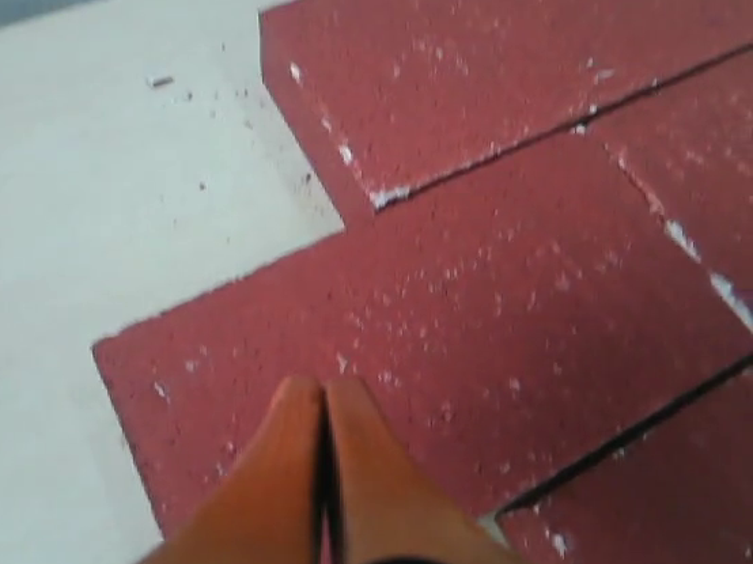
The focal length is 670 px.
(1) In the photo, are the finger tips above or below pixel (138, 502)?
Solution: above
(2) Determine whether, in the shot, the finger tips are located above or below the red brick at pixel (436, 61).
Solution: below
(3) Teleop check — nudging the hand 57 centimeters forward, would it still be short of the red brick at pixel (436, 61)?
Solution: no
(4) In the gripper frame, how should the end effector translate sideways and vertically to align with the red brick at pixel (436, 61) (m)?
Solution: right: 0.058 meters, up: 0.042 meters
